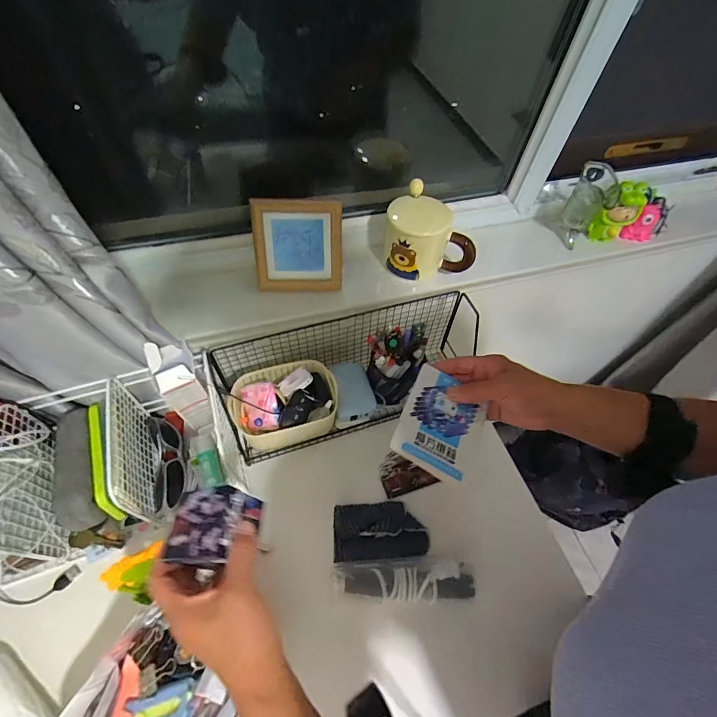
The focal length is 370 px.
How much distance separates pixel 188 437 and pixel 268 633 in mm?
374

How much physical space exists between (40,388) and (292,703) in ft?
1.496

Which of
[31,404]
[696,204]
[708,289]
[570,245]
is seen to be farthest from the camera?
[708,289]

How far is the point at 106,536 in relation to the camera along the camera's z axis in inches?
19.80

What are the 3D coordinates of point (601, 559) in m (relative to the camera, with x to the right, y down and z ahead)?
(0.784, 0.651, 1.196)

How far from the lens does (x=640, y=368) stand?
3.615ft

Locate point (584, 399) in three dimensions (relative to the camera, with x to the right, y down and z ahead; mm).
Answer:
(220, 40, 360)

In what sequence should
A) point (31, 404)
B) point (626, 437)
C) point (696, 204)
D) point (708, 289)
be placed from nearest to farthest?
1. point (626, 437)
2. point (31, 404)
3. point (696, 204)
4. point (708, 289)

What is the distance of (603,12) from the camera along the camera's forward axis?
429mm

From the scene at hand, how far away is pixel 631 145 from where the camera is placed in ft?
2.170

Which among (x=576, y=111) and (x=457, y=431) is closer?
(x=457, y=431)

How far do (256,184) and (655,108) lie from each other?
0.867m

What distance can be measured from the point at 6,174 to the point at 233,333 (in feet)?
0.955

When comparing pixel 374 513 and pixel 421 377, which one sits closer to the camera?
pixel 421 377

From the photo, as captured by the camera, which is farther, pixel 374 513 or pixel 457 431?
pixel 374 513

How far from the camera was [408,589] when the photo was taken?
47.2cm

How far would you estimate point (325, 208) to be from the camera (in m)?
0.485

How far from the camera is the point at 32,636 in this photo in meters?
0.448

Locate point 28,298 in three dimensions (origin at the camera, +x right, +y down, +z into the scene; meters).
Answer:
(-0.277, -0.051, 0.311)

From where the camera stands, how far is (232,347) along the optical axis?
521 mm

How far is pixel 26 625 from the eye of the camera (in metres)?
0.452

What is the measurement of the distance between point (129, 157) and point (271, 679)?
70.3 centimetres

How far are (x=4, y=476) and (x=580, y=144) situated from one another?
911 millimetres
